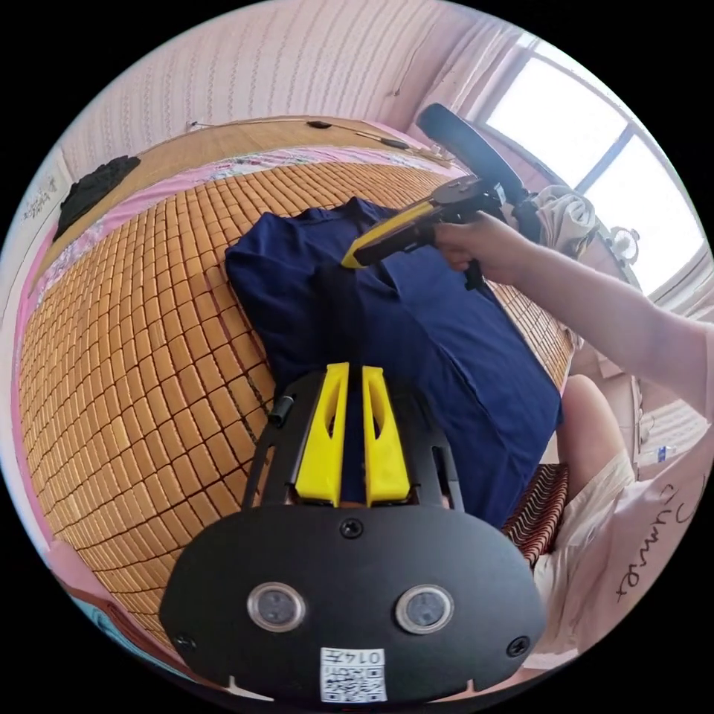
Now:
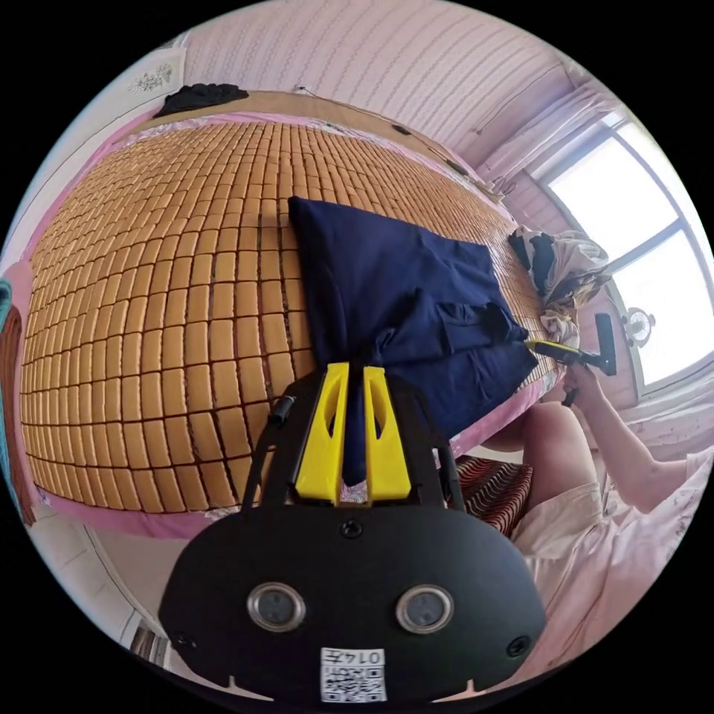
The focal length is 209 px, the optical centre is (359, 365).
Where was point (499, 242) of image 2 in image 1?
hidden
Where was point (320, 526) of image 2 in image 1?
on the gripper
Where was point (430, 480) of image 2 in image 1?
on the gripper
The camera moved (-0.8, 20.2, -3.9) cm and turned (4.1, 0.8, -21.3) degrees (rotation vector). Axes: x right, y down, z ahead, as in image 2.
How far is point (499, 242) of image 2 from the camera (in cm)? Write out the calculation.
Same point in image 1: hidden, so can't triangulate
Depth by eye: about 54.1 cm
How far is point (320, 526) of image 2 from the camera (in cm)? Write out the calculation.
Same point in image 1: it moves with the camera, so can't triangulate
Depth by eye: about 4.5 cm
